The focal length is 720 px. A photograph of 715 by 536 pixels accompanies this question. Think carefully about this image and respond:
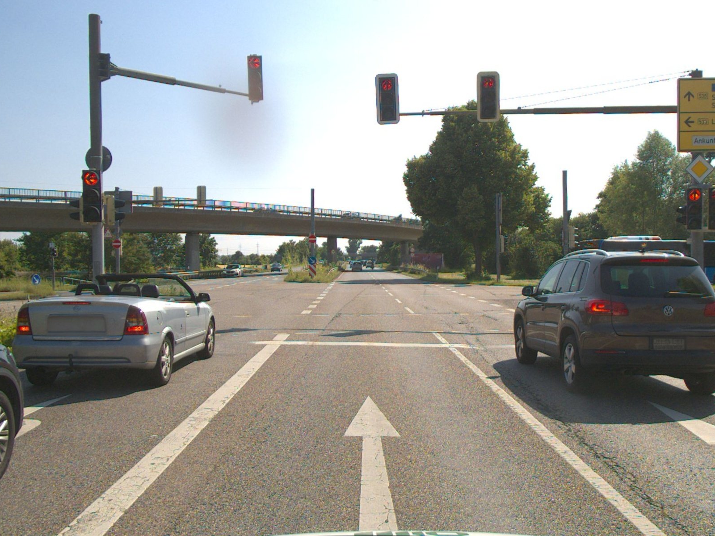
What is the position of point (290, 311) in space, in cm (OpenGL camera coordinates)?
(-205, -126, -2204)

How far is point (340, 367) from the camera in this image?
33.8 ft

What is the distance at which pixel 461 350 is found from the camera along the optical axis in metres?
12.5

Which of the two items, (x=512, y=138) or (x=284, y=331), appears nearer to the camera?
(x=284, y=331)

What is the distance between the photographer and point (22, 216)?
64131mm

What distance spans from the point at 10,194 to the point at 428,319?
51.5 metres

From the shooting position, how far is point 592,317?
821 centimetres

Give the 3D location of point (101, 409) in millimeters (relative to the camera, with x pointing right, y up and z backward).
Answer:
(-2647, -1394, -7520)

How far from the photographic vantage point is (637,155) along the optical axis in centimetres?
5711

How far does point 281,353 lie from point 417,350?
238 cm

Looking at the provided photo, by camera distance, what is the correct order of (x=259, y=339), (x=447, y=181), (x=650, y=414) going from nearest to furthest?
(x=650, y=414) < (x=259, y=339) < (x=447, y=181)

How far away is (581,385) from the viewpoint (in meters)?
8.61

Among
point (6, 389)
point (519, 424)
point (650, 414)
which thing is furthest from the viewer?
point (650, 414)

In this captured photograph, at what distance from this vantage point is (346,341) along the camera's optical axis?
1383 centimetres

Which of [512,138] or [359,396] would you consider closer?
[359,396]

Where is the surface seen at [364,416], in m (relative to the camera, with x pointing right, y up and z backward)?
(0.07, -1.38, -7.03)

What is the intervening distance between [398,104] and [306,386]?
13230 millimetres

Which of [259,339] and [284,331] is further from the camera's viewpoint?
[284,331]

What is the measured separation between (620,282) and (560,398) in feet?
4.70

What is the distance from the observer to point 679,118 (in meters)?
20.0

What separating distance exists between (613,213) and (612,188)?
2.08 meters

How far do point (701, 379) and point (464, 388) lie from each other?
294cm

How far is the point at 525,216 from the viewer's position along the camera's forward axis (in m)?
58.9
